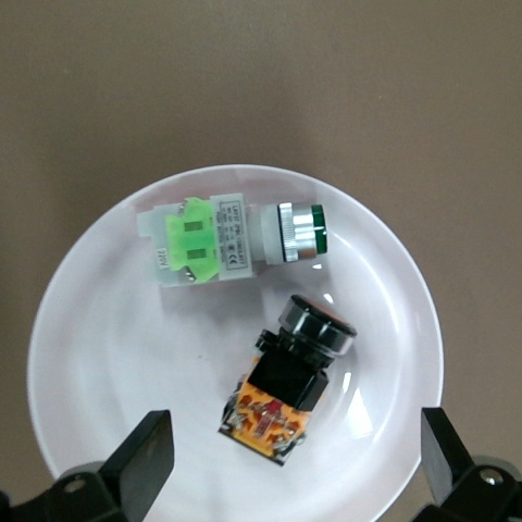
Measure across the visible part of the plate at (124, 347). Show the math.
True span ≈ 18.3 cm
Edge pixels: (30, 343), (440, 343)
Span in the image = 440 - 30 = 410 px
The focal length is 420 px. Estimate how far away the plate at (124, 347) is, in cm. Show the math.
Distance from the camera = focal length × true span / span in the image = 420 × 18.3 / 410 = 18.7 cm
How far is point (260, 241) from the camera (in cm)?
18.3
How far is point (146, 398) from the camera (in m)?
0.20
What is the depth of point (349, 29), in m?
0.21
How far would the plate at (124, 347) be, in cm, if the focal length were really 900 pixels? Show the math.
Distance from the camera = focal length × true span / span in the image = 900 × 18.3 / 410 = 40.2 cm
